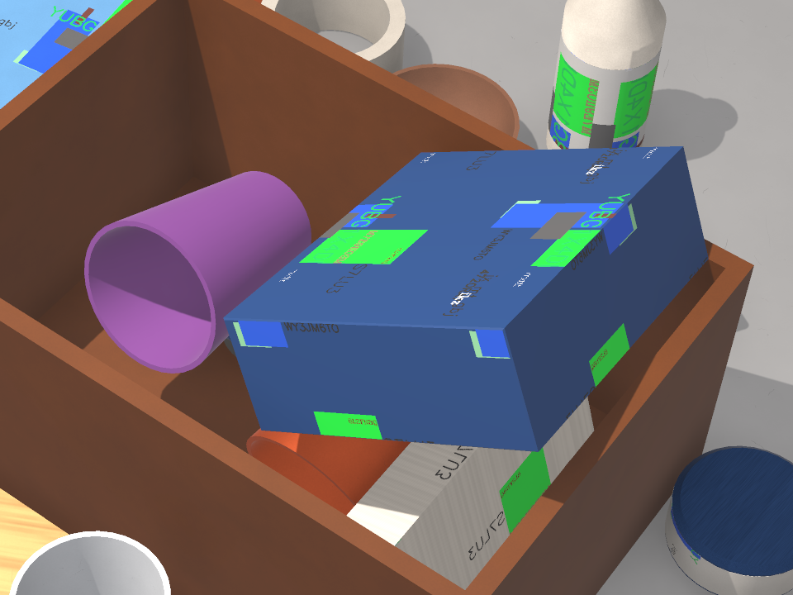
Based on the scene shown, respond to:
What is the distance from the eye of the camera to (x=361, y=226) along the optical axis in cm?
102.5

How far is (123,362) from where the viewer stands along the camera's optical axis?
1184 mm

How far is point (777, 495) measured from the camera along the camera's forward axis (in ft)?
3.63

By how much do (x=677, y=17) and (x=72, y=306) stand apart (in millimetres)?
480

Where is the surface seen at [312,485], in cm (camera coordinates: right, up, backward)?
(-4.6, -10.4, -110.9)

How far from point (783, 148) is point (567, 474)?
45.6 cm

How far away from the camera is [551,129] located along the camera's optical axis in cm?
129.7

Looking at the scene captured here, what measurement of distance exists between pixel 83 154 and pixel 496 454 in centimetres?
30.2

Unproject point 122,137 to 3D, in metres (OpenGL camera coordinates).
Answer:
(-0.161, 0.094, -1.181)

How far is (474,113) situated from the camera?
4.305 feet

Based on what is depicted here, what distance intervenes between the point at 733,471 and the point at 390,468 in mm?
206

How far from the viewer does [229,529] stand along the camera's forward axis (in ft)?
3.22

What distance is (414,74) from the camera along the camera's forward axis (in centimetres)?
130.6

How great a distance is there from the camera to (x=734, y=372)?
1.20m

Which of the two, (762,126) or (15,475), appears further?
(762,126)

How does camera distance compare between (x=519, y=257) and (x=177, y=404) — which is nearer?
(x=519, y=257)

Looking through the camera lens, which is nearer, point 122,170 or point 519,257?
point 519,257

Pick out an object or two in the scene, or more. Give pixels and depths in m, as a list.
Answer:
- cup (164, 286): 1.121 m
